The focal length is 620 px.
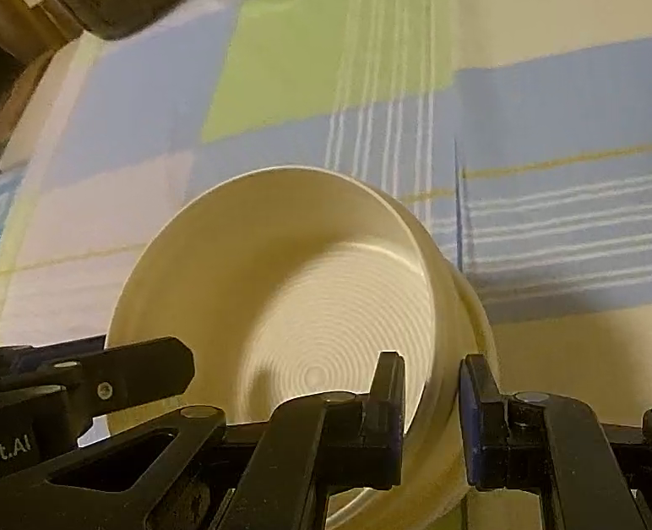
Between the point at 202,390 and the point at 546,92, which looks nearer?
the point at 202,390

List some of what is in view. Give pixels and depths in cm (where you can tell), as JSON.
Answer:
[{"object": "cream ribbed bowl", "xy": [306, 300], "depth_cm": 20.6}, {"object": "white bowl", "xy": [481, 309]}]

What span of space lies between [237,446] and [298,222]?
112 mm

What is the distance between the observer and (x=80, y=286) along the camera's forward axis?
411mm

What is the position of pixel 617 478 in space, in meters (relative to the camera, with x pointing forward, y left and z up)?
(0.069, -0.035, -0.027)

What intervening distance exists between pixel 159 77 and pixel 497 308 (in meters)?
0.350

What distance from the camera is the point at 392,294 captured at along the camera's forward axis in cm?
18.9

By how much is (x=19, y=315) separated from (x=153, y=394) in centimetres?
31.2

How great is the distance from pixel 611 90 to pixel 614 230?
3.11 inches

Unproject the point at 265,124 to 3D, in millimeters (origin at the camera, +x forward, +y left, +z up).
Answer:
(394, 40, 88)

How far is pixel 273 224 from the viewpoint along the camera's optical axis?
198 millimetres

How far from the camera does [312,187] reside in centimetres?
18.3

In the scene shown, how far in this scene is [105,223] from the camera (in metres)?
0.429

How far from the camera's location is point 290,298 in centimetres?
20.9

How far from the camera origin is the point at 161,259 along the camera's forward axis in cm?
19.5

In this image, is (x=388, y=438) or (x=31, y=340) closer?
(x=388, y=438)

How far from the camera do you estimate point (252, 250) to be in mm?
203

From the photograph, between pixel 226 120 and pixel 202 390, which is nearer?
pixel 202 390
